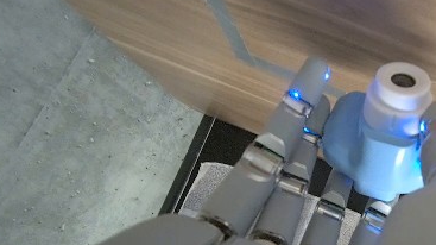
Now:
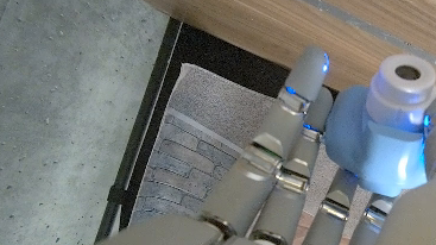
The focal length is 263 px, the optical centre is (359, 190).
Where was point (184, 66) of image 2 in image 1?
[204, 164]
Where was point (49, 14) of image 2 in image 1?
[81, 124]
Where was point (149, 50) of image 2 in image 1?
[183, 145]
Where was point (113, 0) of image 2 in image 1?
[150, 104]
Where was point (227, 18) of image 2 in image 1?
[254, 114]
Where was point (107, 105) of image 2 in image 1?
[132, 202]
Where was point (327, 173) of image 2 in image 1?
out of view
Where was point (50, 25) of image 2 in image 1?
[80, 134]
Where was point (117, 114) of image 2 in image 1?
[142, 210]
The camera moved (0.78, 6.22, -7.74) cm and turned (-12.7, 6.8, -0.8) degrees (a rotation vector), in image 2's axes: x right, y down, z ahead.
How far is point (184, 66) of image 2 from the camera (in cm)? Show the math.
In image 1: (204, 164)
Lens distortion: small, but non-square pixels can throw off triangulation
Depth ≈ 39.9 cm
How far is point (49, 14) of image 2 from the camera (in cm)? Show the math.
In image 1: (81, 124)
Lens distortion: small, but non-square pixels can throw off triangulation
Depth ≈ 36.4 cm
